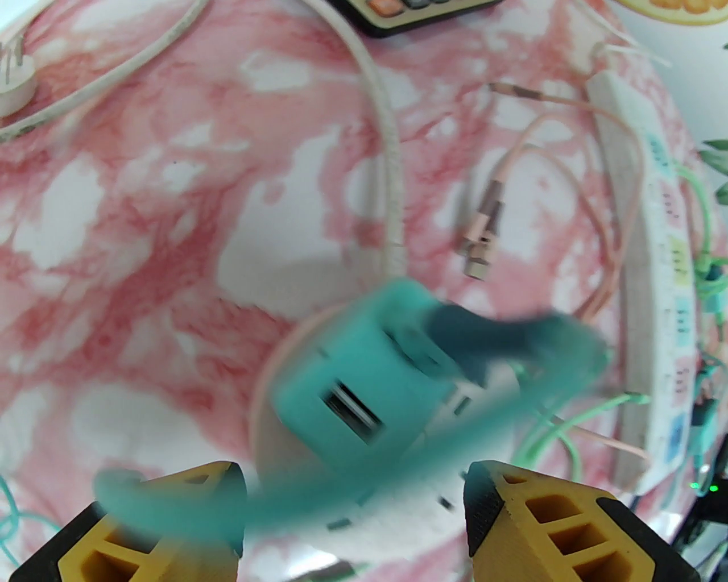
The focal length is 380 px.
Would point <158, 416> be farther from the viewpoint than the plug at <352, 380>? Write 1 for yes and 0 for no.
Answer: 1
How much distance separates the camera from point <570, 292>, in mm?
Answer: 187 millimetres
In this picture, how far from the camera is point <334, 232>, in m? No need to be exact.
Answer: 0.15 metres
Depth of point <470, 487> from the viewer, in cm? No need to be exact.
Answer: 9 centimetres
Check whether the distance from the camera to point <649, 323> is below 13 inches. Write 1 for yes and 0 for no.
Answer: 1
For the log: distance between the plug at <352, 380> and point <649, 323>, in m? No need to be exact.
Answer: 0.21 metres
